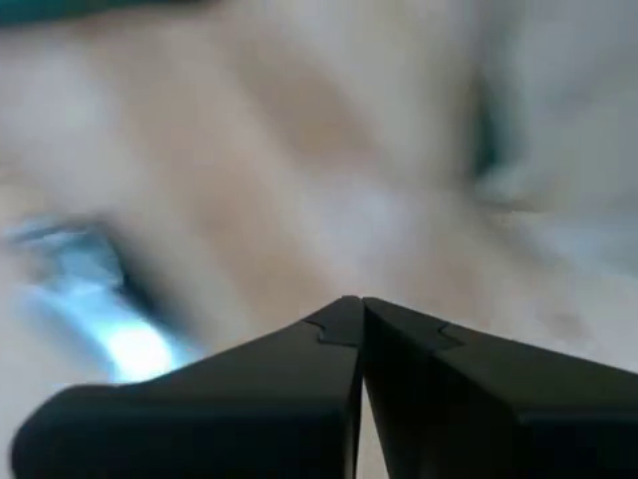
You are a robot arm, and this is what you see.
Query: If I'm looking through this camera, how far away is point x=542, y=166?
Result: Approximately 17.9 cm
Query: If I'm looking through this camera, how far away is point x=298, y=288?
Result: Approximately 16.8 cm
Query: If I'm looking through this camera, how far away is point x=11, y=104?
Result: Approximately 17.3 cm
